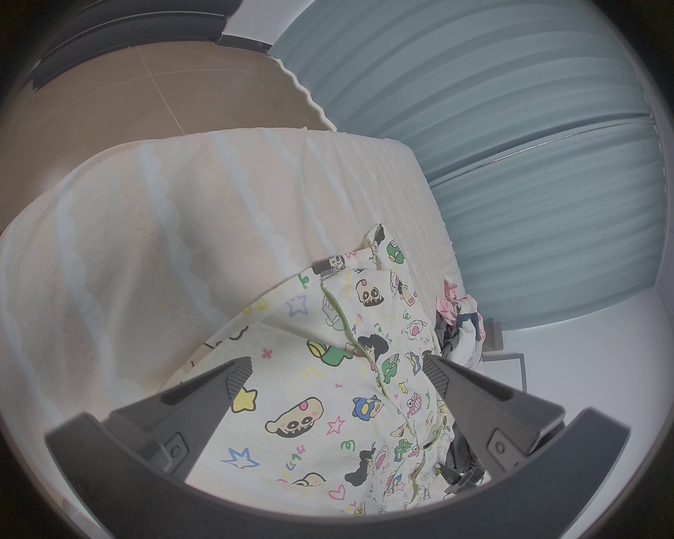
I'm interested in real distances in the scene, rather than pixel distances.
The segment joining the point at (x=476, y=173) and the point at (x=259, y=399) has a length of 55.7 in.
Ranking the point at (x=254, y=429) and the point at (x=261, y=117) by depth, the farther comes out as the point at (x=261, y=117).
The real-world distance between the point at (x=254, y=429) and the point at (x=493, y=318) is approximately 86.1 in.
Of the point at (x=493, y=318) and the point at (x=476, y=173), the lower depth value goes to the point at (x=476, y=173).
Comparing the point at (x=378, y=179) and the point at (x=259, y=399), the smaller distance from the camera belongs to the point at (x=259, y=399).
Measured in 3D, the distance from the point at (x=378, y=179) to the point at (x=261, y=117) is 31.7 in.
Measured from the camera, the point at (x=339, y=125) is 44.3 in away.
